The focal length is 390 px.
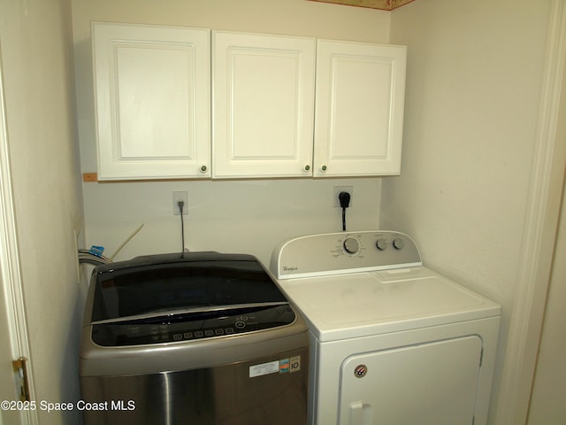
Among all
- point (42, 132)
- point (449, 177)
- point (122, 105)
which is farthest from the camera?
point (449, 177)

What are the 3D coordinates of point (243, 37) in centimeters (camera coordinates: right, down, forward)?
(-16, -69, 153)

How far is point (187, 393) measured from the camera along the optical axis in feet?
3.50

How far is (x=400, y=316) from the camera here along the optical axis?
4.53 feet

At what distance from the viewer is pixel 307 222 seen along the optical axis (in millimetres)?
2127

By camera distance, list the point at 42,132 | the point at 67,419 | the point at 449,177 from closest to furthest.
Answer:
1. the point at 42,132
2. the point at 67,419
3. the point at 449,177

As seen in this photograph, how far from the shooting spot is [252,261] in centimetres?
164

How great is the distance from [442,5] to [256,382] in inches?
67.2

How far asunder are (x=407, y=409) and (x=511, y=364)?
17.4 inches

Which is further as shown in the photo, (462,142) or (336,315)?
(462,142)

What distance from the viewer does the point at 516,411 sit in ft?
4.94

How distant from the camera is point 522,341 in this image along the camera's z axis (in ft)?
4.73

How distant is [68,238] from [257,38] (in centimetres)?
105

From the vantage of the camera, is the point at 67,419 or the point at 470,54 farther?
the point at 470,54

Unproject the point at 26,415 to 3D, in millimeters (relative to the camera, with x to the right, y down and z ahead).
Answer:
(-539, 426, 810)

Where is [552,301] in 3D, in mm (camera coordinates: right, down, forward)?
(980, 323, 1404)

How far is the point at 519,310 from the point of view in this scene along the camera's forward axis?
143 centimetres

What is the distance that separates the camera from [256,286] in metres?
1.43

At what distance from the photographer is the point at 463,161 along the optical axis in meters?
1.64

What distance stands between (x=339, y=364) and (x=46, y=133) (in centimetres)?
115

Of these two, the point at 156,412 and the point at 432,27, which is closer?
the point at 156,412

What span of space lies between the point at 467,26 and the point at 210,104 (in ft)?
3.61

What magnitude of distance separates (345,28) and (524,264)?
1.40 m
